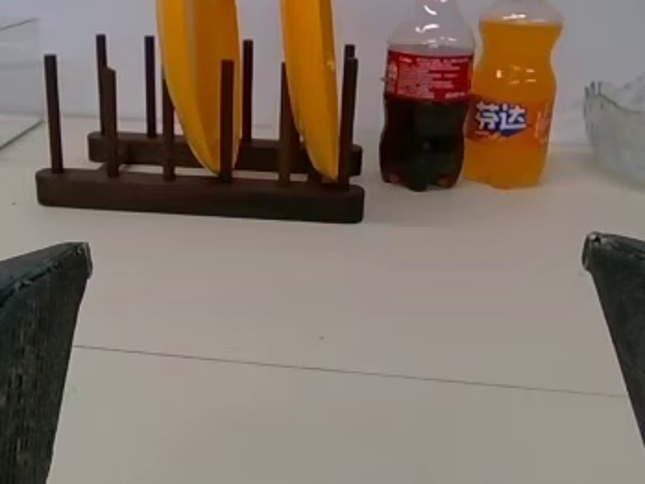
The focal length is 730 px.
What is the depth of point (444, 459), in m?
0.244
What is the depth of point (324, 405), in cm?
27.1
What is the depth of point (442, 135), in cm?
49.0
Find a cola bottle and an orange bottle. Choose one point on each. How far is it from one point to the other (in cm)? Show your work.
Cola bottle: at (422, 76), depth ~ 47.7 cm
Orange bottle: at (509, 72), depth ~ 48.9 cm
Offset in the image plane ~ 6.2 cm
Depth offset = 48.9 - 47.7 = 1.2 cm
Straight-line distance = sqrt(offset in the image plane**2 + depth offset**2) = sqrt(6.2**2 + 1.2**2) = 6.3 cm
